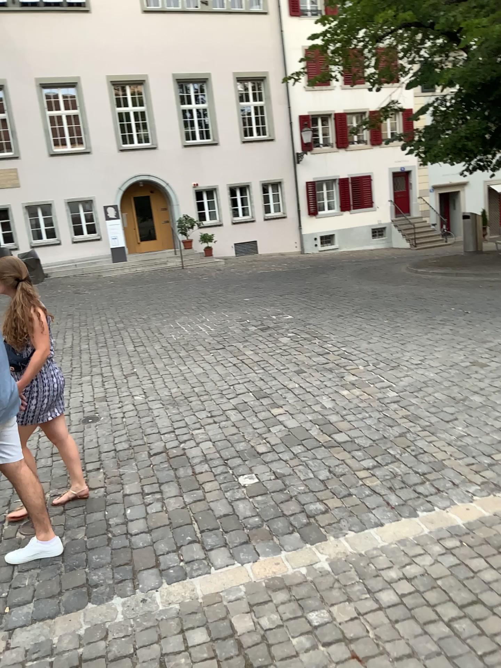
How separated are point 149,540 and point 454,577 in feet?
5.43

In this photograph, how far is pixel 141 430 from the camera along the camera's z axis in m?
4.79

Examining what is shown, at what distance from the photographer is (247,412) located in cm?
497

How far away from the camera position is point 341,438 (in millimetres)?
4285

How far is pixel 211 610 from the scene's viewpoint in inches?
102

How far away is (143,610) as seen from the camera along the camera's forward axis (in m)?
2.64

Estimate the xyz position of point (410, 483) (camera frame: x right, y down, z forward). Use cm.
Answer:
(101, 96, 357)

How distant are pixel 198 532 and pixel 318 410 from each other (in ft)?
6.31

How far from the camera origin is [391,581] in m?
2.67

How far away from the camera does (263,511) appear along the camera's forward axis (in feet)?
11.2

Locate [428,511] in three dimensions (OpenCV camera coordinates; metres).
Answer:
(1.03, 1.04, 3.24)

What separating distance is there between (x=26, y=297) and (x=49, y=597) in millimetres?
1664

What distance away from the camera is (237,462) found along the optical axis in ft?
13.4

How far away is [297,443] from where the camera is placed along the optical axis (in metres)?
4.28

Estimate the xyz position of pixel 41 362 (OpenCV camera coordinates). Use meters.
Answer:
(-1.32, 0.19, 3.50)

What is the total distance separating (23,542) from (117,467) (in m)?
0.93

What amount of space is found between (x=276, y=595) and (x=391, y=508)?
0.98 m
